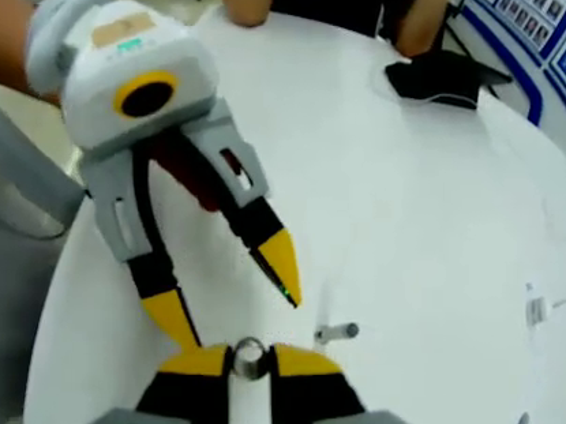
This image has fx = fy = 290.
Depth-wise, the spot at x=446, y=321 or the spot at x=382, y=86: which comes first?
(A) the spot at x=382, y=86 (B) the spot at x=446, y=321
B

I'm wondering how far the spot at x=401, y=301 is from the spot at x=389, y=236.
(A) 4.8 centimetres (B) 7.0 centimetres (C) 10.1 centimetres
B

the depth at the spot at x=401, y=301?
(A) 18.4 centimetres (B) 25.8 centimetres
B

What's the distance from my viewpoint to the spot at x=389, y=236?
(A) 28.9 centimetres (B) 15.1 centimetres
A

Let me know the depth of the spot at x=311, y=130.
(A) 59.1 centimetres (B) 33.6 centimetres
B

